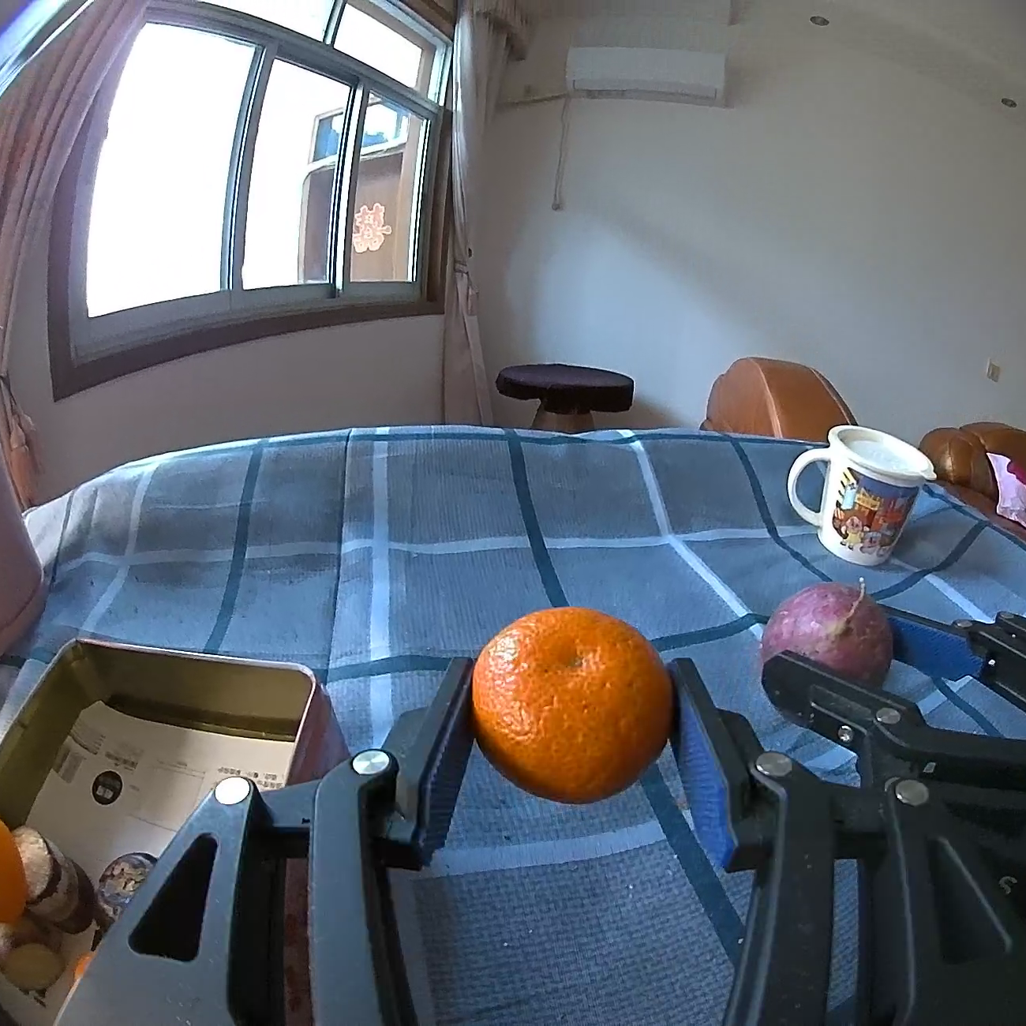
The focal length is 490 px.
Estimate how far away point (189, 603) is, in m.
0.23
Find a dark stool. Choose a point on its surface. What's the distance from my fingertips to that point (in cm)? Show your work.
Where the fingertips would meet: at (566, 670), depth ~ 13.1 cm
Dark stool: at (569, 393), depth ~ 199.0 cm
Ahead = object depth - fingertip depth = 199.0 - 13.1 = 185.9 cm
Right of the fingertips ~ 1.0 cm
Down from the fingertips ~ -67.2 cm
Distance = sqrt(ahead**2 + right**2 + down**2) = sqrt(185.9**2 + 1.0**2 + (-67.2)**2) = 197.7 cm
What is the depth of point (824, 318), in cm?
200.4
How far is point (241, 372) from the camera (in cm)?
108.7
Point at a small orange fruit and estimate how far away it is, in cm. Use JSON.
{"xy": [569, 692], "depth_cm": 9.4}
